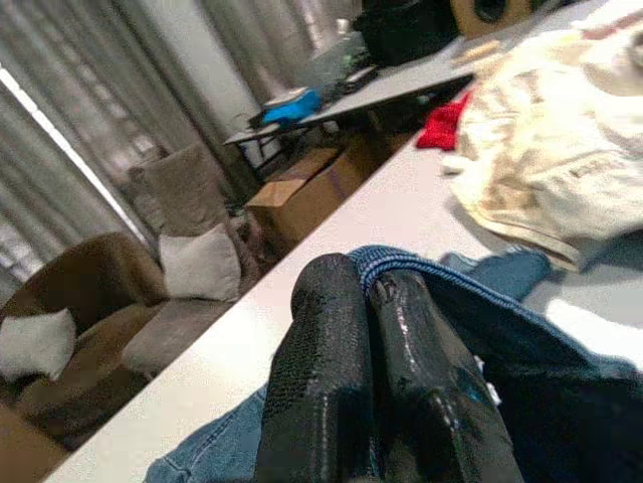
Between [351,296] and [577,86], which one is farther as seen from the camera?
[577,86]

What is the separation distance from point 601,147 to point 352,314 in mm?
386

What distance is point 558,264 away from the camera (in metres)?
0.385

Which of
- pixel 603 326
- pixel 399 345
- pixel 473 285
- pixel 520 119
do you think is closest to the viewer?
pixel 399 345

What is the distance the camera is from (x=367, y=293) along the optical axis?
8.2cm

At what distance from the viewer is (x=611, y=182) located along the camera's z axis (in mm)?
338

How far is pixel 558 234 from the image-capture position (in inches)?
14.59

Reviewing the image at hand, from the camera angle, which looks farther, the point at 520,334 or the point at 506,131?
the point at 506,131

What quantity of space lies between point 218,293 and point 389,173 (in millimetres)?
695

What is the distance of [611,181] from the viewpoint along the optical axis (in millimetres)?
338

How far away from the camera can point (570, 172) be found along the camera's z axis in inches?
14.35

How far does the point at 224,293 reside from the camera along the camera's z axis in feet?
3.990

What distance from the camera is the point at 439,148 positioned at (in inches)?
29.34

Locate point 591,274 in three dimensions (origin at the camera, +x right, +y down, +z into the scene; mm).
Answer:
(241, 27, 366)

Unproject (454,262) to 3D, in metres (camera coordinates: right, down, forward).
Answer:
(0.142, 0.019, 0.447)

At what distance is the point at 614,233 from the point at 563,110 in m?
0.154

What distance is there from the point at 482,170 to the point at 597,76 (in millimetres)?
167

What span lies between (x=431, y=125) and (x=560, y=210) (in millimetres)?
479

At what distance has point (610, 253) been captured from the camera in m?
0.373

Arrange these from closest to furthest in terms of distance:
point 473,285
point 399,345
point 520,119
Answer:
point 399,345, point 473,285, point 520,119

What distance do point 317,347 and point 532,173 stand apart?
0.409m

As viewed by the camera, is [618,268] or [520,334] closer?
[520,334]

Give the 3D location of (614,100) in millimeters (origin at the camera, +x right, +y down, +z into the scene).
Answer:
(268, -134, 373)
